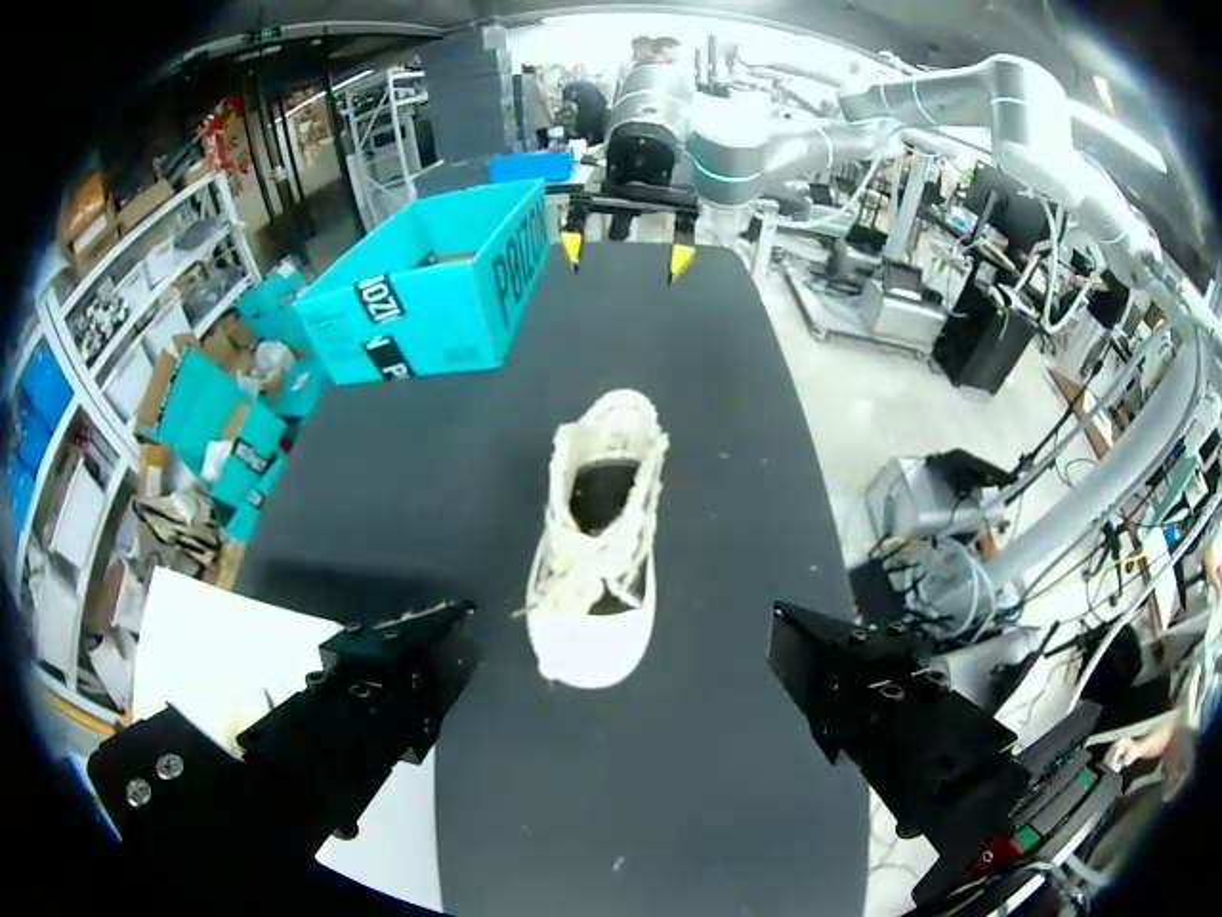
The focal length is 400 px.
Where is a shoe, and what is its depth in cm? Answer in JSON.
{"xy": [592, 587], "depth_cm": 26.0}
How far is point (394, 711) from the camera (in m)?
0.057
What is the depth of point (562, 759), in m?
0.245
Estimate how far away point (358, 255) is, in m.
0.489
